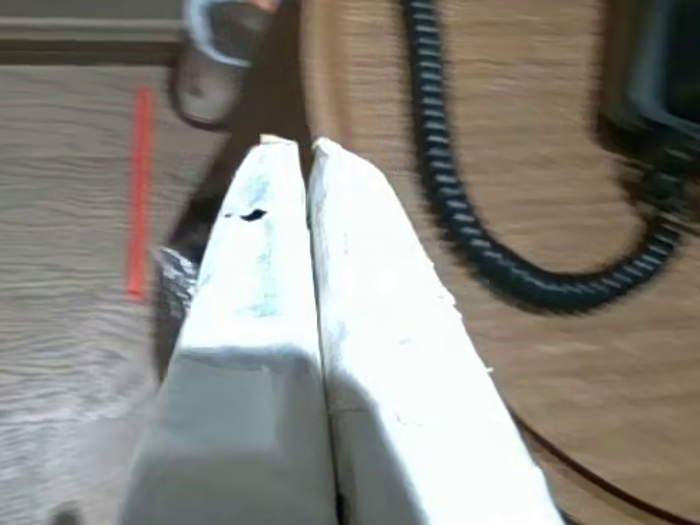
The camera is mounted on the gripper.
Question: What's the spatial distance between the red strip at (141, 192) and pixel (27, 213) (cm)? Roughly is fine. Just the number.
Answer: 12

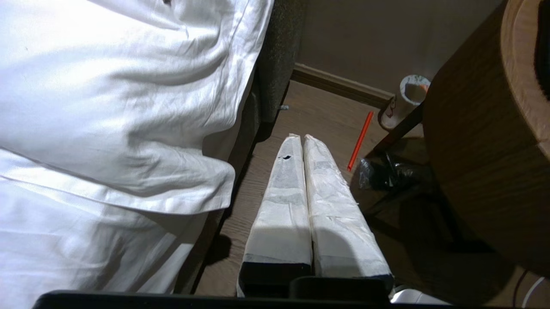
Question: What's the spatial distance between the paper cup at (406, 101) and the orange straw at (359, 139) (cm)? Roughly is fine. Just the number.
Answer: 21

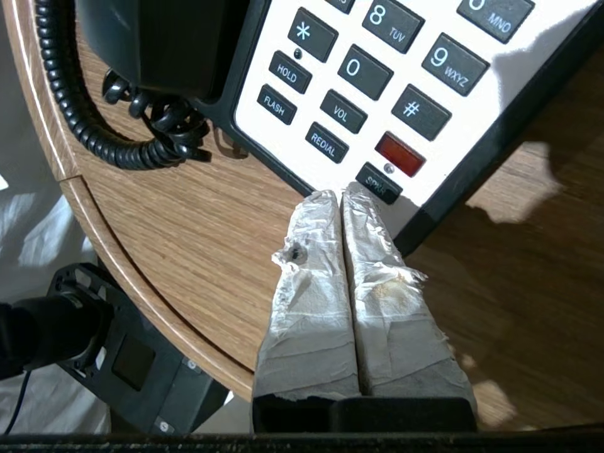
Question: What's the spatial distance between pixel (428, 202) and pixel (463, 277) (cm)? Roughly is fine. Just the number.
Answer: 5

